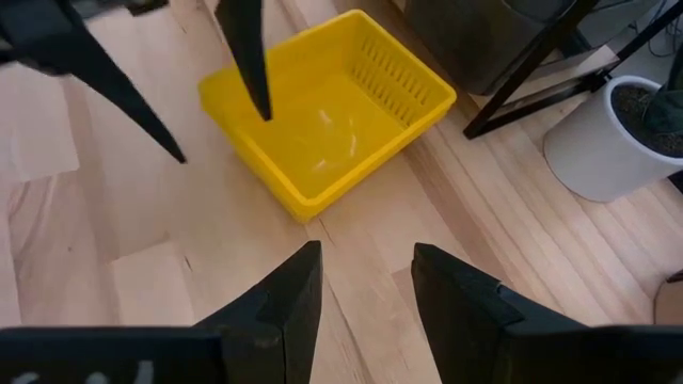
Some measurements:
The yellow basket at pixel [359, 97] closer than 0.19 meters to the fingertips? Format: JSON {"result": false}
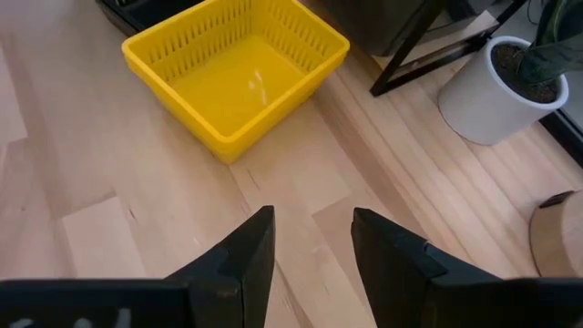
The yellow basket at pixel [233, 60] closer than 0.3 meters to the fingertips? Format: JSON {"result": true}
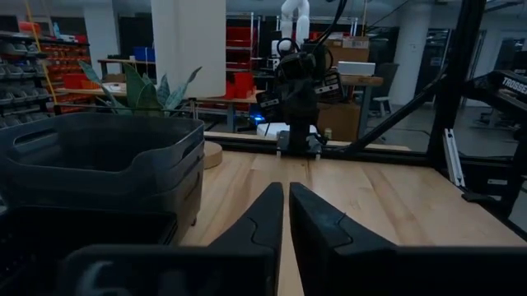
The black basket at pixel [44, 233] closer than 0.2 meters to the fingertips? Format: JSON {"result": false}
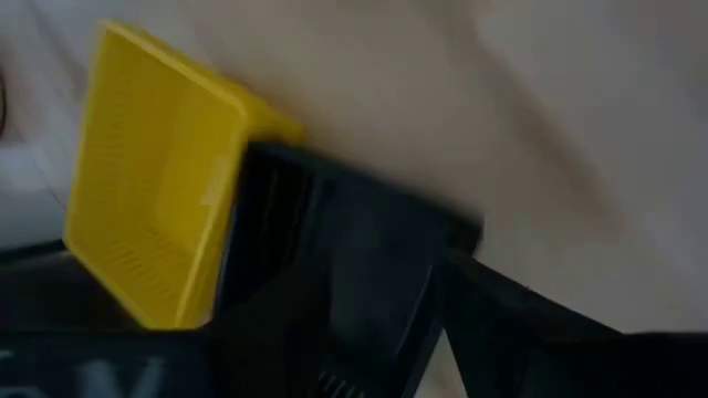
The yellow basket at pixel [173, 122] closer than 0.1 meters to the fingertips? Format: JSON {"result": false}
